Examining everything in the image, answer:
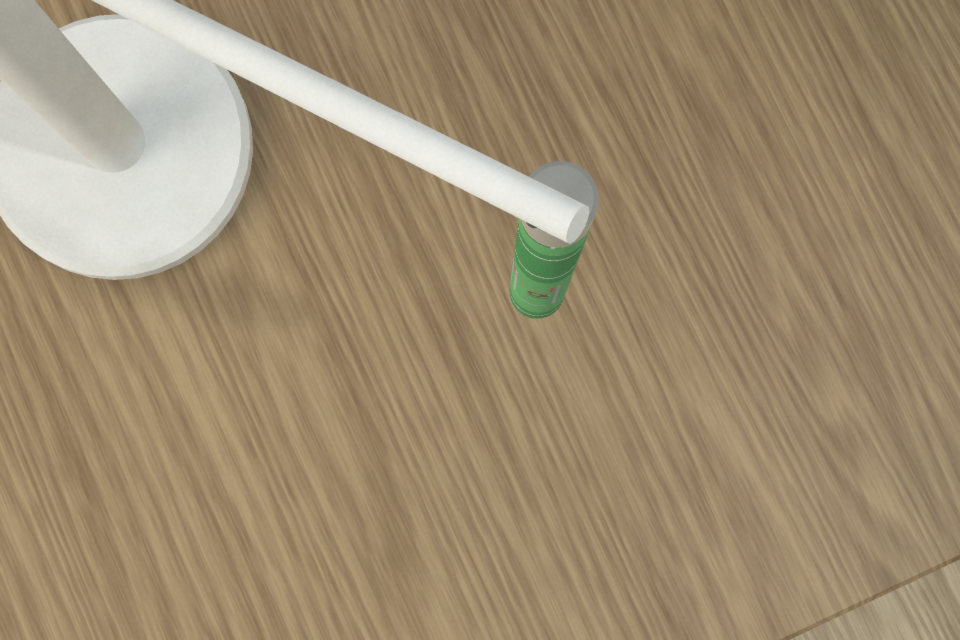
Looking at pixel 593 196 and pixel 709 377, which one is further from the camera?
pixel 709 377

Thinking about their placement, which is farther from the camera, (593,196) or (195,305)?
(195,305)

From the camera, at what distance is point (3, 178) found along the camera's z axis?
0.60 metres

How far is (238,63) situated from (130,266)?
31.7 cm

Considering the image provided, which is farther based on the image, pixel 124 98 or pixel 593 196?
pixel 124 98

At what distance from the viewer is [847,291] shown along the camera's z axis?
0.61 metres

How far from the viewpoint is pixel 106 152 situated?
57.0 centimetres

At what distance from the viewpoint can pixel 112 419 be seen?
600 millimetres

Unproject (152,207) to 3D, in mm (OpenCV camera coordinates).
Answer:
(-126, -43, 597)

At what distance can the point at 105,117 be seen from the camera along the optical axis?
54.2cm

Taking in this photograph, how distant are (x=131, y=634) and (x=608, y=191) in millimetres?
252

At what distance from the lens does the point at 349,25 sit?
62.1 centimetres

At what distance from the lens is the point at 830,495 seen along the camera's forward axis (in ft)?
1.96

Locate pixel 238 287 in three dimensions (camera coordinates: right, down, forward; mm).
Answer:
(-95, -13, 607)

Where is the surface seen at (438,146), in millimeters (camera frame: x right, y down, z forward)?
(-7, -31, 274)

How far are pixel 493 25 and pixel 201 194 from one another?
13.5 cm

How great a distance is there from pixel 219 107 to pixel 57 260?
86mm

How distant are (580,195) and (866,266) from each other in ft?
1.15

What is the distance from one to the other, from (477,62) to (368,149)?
5.6 centimetres

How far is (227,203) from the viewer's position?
598 millimetres

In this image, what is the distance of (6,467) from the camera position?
23.54 inches
